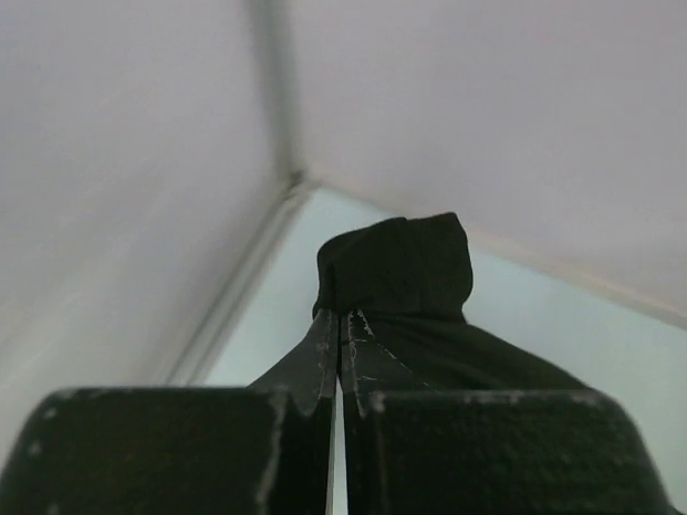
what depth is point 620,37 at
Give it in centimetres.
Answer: The camera is 36.4 cm from point 620,37.
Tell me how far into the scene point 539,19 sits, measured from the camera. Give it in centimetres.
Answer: 38.1 cm.
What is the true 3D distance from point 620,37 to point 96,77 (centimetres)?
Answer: Just about 42.2 cm.
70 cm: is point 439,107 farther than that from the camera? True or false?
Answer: false
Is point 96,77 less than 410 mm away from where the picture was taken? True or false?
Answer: true
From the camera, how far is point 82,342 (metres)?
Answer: About 0.424 m from the camera.
